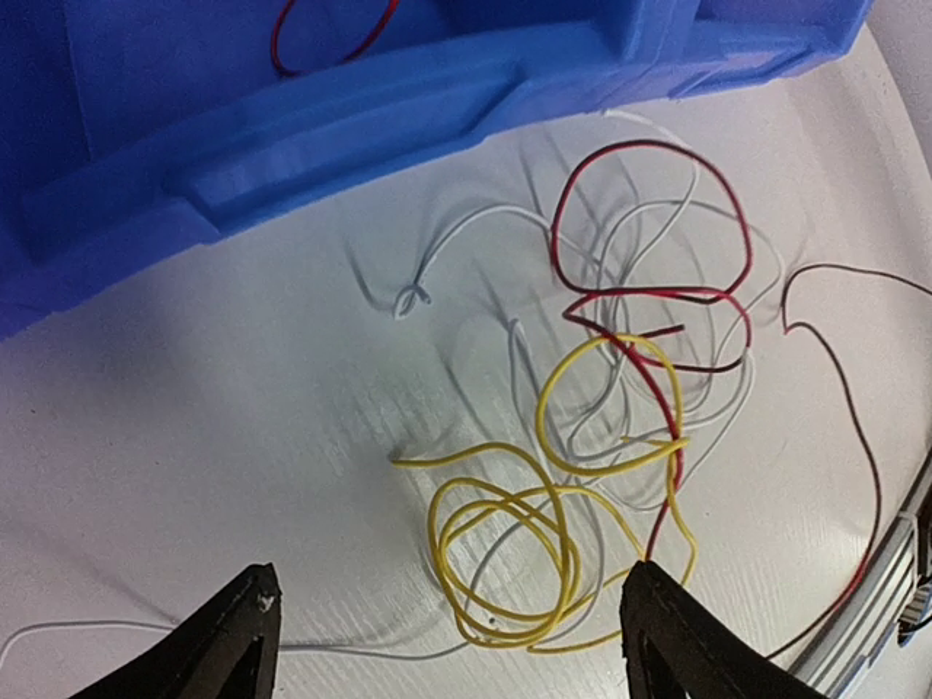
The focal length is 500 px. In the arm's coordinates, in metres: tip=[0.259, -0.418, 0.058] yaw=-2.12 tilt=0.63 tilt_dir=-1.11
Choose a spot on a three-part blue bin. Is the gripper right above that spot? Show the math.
Three-part blue bin: at (156, 137)
Spot straight below the gripper: (393, 534)
Error right in the picture ≈ -0.059 m
Error up in the picture ≈ 0.086 m
Picture right, in the arm's axes = (cos(yaw), sin(yaw)) = (cos(-2.12), sin(-2.12)) = (-0.522, -0.853)
Picture up, in the arm's axes = (-sin(yaw), cos(yaw)) = (0.853, -0.522)
Move = error right × picture right + error up × picture up = -0.059 × (-0.522, -0.853) + 0.086 × (0.853, -0.522) = (0.104, 0.005) m
Target = tip + move = (0.259, -0.418) + (0.104, 0.005) = (0.363, -0.413) m
Length of the move = √(0.104² + 0.005²) = 0.104 m
Lined up (within 0.02 m)? 0.104 ≥ 0.02, so no
